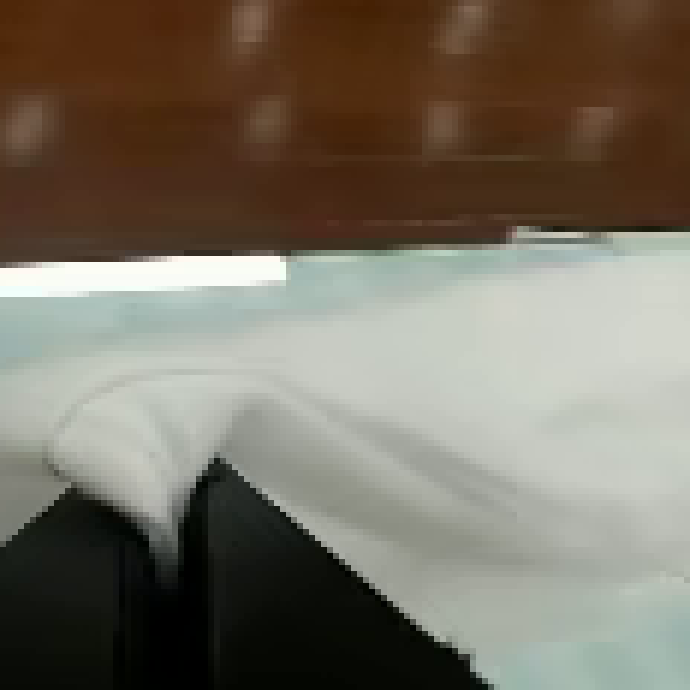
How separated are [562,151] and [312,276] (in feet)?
1.05

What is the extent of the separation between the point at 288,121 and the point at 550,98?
287mm

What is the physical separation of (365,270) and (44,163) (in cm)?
23.0

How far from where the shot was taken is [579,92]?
1232 mm

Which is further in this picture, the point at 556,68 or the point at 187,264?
the point at 556,68

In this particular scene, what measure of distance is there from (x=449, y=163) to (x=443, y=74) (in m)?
0.10

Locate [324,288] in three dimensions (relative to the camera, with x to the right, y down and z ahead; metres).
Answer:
(-0.014, -0.037, 0.934)

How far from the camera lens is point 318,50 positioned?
1.07m

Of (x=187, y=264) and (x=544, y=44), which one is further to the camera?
(x=544, y=44)

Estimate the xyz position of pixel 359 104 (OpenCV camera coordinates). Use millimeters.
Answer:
(11, -179, 1063)

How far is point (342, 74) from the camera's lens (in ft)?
3.52

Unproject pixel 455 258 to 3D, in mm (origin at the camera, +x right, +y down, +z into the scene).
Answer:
(77, -61, 1020)

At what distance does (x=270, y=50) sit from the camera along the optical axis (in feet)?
3.42

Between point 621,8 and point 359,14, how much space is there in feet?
1.11

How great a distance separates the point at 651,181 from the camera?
120.7 centimetres

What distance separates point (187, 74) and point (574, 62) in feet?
1.36

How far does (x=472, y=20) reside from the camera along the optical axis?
120.6 centimetres

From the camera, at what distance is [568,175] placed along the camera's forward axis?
115.1 centimetres

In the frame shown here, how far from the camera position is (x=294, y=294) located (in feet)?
3.01

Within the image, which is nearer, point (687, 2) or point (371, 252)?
point (371, 252)

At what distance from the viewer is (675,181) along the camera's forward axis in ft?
4.02
